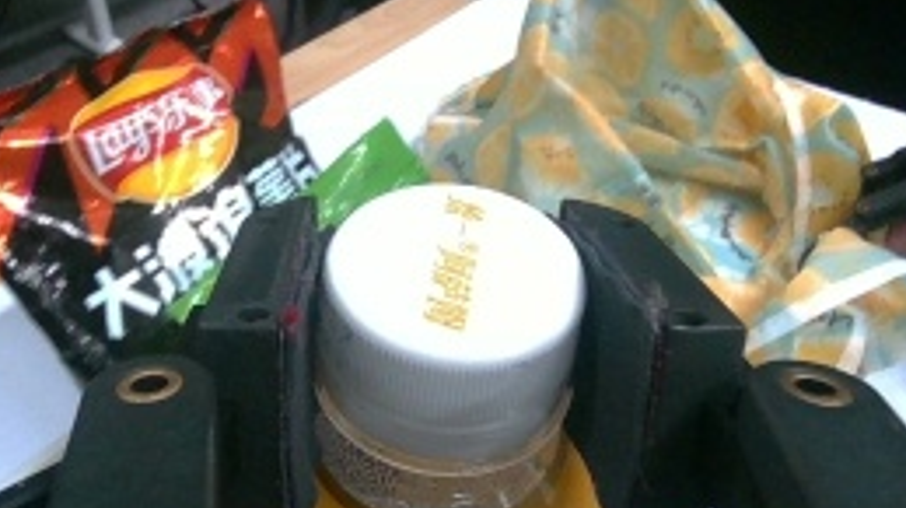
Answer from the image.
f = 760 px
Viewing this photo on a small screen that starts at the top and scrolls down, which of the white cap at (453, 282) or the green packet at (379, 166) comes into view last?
the white cap
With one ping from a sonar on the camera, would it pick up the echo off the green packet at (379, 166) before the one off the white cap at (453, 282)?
no
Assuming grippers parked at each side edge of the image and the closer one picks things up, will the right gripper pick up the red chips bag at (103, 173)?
no
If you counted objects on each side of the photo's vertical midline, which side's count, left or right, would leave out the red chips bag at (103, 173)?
right
